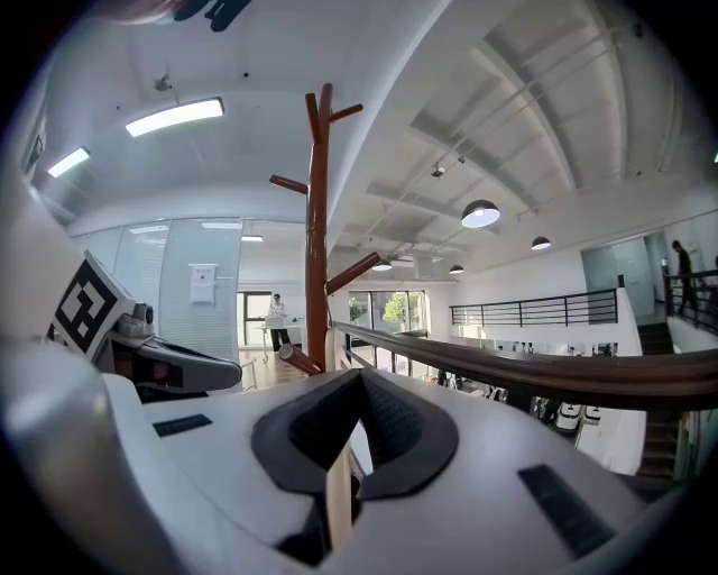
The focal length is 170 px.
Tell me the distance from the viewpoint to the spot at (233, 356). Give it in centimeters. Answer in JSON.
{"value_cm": 173}
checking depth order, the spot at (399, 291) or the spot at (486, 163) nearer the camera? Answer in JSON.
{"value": "spot at (486, 163)"}
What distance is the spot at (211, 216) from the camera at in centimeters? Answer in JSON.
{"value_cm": 174}
